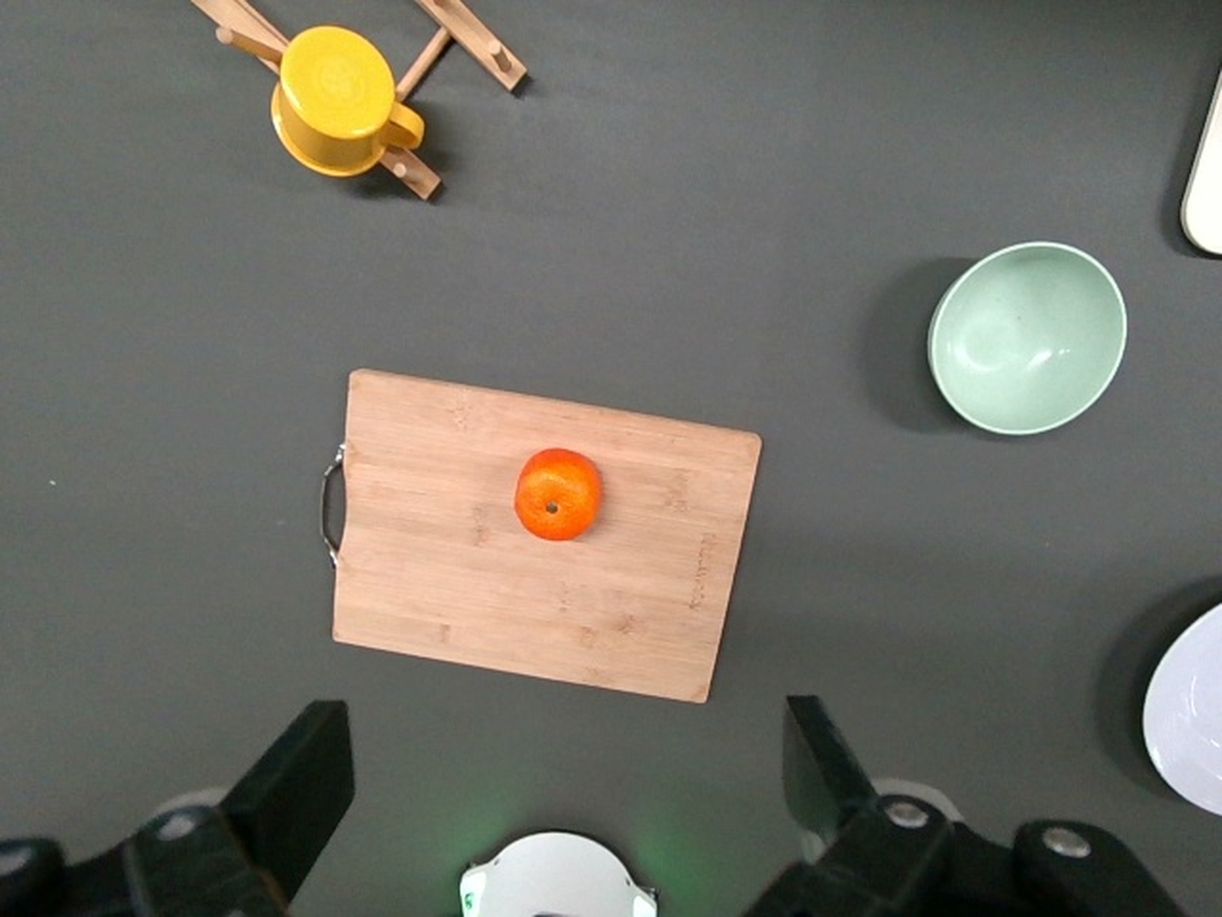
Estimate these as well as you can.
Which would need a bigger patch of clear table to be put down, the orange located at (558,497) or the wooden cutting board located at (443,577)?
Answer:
the wooden cutting board
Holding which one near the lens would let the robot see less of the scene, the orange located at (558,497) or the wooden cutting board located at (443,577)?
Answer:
the wooden cutting board
